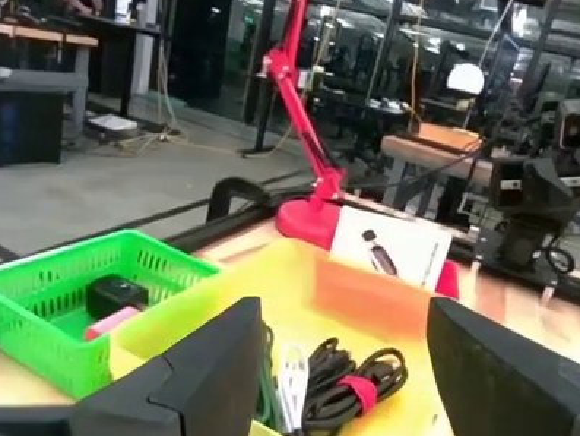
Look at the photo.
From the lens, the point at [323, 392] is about 34 cm away.
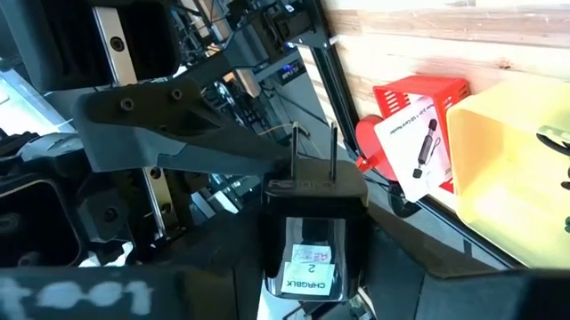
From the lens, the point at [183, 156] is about 10 cm away.
